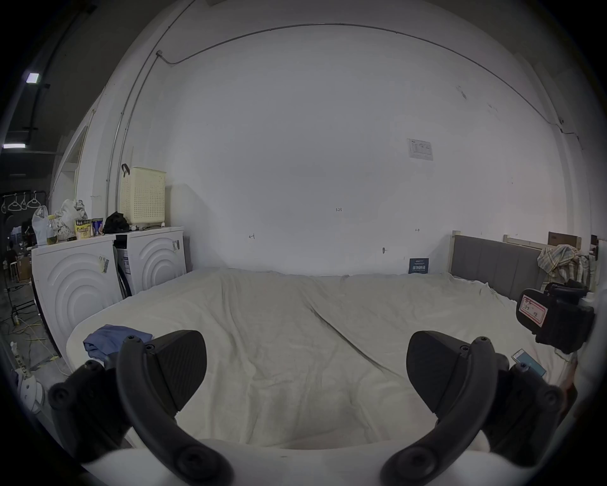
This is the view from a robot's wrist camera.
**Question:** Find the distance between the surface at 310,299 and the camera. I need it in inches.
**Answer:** 32

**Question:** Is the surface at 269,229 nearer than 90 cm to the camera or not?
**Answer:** Nope

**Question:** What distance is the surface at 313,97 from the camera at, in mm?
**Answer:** 1134

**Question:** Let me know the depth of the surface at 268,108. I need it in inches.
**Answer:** 47

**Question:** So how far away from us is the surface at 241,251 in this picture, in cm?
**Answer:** 135

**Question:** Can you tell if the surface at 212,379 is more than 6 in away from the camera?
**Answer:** Yep

